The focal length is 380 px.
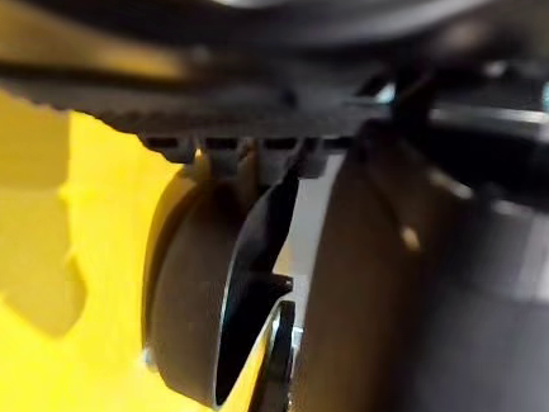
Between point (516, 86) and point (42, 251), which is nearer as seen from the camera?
point (516, 86)

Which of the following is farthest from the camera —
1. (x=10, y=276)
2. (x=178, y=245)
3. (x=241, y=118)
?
(x=178, y=245)

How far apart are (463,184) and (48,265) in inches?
4.46

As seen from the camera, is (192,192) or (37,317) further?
(192,192)

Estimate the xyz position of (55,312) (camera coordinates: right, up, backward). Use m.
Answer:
(-0.069, -0.033, -0.114)

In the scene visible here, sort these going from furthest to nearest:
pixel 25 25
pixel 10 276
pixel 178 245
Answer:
pixel 178 245 > pixel 10 276 > pixel 25 25

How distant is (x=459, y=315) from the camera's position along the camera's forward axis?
50 millimetres

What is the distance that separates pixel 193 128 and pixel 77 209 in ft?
0.219

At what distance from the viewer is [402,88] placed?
0.192 ft

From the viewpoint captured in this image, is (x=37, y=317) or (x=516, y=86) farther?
(x=37, y=317)

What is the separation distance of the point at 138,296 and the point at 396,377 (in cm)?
13.4

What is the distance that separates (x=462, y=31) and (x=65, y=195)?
11.0cm

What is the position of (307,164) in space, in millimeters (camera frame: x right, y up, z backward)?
(10, 13, -123)

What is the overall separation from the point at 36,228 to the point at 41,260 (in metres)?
0.010

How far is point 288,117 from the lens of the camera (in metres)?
0.068

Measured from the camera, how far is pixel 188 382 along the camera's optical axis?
189mm

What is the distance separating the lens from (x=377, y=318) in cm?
5.6

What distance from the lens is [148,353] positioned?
18.2 centimetres

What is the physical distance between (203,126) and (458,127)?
0.044 metres

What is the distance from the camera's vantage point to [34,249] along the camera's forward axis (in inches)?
4.16

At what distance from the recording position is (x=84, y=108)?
0.064 meters

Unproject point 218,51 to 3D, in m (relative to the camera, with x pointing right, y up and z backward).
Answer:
(-0.008, 0.021, -0.050)

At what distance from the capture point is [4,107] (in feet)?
0.283
